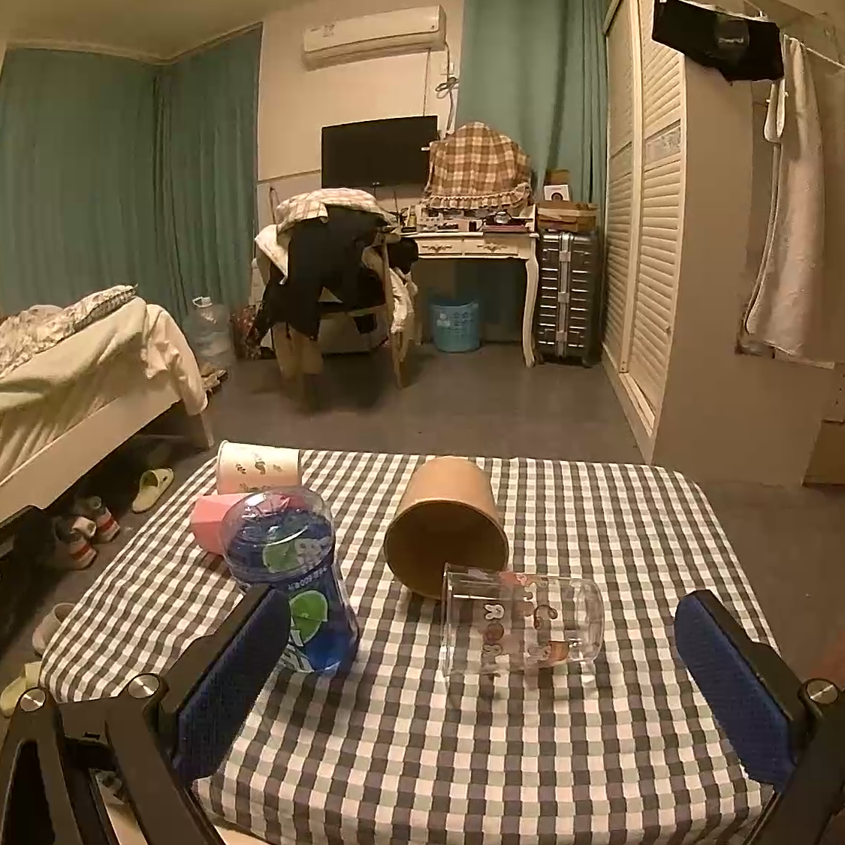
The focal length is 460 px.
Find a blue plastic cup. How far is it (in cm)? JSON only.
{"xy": [290, 579], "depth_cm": 23.6}
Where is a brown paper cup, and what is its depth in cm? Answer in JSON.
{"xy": [445, 526], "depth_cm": 35.9}
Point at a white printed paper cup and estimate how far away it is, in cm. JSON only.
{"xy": [258, 468], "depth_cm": 40.3}
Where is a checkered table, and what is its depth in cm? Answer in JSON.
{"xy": [485, 778], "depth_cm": 21.1}
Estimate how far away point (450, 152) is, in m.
2.23
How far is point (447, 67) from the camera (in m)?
2.04
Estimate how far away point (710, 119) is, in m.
0.88
